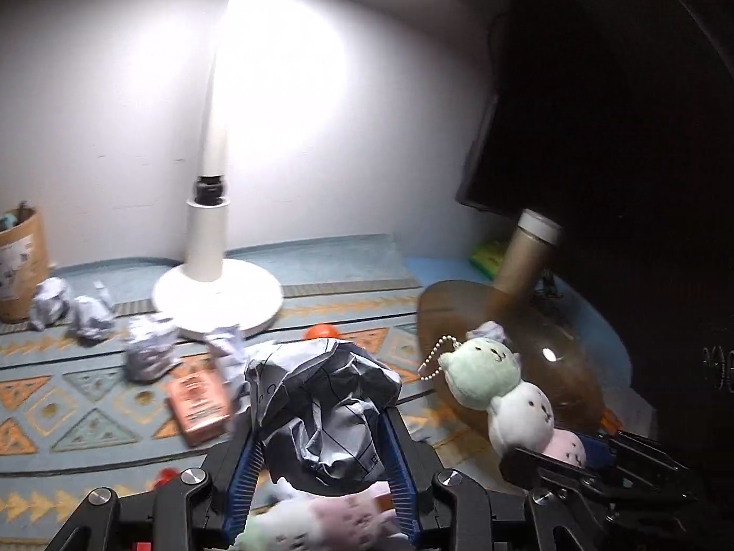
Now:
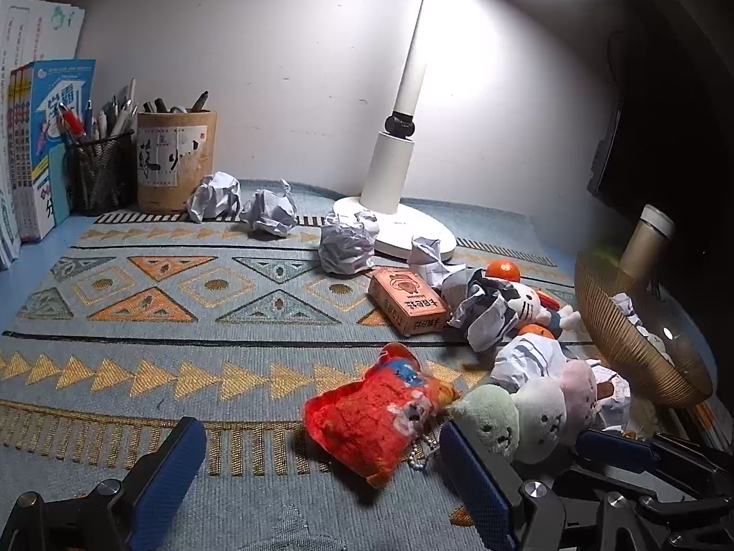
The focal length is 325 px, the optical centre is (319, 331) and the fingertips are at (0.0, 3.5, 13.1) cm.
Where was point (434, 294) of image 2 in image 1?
[223, 395]
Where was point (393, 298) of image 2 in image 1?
[179, 411]
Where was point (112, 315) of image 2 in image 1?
out of view
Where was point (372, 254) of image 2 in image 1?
[178, 349]
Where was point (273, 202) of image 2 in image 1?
[87, 313]
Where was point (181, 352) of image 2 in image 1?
[31, 483]
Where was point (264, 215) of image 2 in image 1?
[83, 326]
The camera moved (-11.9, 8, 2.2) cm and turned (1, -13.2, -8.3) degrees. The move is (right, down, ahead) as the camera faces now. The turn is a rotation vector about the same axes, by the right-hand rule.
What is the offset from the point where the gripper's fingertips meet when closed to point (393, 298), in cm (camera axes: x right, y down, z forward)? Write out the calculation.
In image 1: (179, 411)
Lens distortion: too large to triangulate
Depth by eye ≈ 23.3 cm
Right of the camera = (x - centre x) × depth / focal length = (393 - 319) × 23.3 / 325 = 5.3 cm
Down from the camera = (y - centre y) × depth / focal length = (298 - 331) × 23.3 / 325 = -2.4 cm
Offset = (right, down, depth) - fingertips = (5.3, -2.4, 23.3) - (0.0, 3.5, 13.1) = (5.3, -5.9, 10.2) cm
Is that point where the fingertips would close? no
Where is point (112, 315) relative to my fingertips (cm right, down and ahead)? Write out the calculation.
In image 1: out of view, so can't triangulate
Depth by eye ≈ 19.6 cm
Right of the camera ≈ -14.7 cm
Down from the camera ≈ -1.1 cm
Offset = (right, down, depth) - fingertips = (-14.7, -1.1, 19.6) - (0.0, 3.5, 13.1) = (-14.7, -4.6, 6.5) cm
Is that point where the fingertips would close? no
